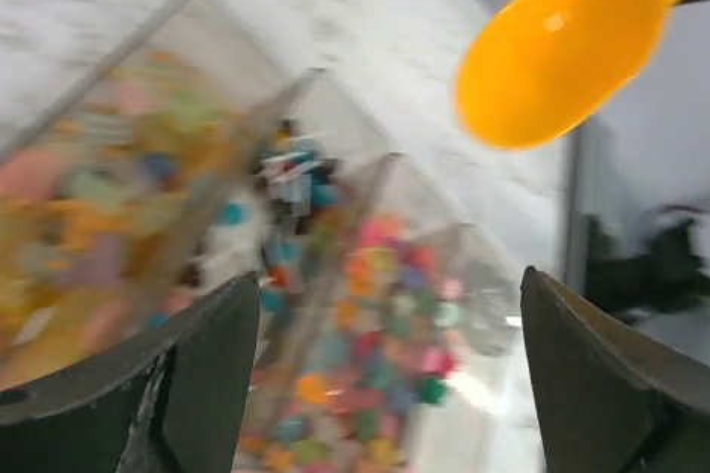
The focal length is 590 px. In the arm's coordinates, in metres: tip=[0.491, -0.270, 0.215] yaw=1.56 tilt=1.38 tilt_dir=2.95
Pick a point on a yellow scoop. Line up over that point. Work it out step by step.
Yellow scoop: at (578, 33)
Spot straight below the gripper: (104, 381)
Offset right in the picture ≈ 0.078 m
Offset up in the picture ≈ 0.113 m
Picture right, in the arm's axes = (cos(yaw), sin(yaw)) = (cos(1.56), sin(1.56)) = (0.011, 1.000)
Picture up, in the arm's axes = (-sin(yaw), cos(yaw)) = (-1.000, 0.011)
Move = offset right × picture right + offset up × picture up = 0.078 × (0.011, 1.000) + 0.113 × (-1.000, 0.011) = (-0.112, 0.079) m
New position = tip + move = (0.491, -0.270) + (-0.112, 0.079) = (0.379, -0.191) m
Distance to move = √((-0.112)² + 0.079²) = 0.137 m
Lined up before the move (within 0.02 m)? 0.137 ≥ 0.02, so no
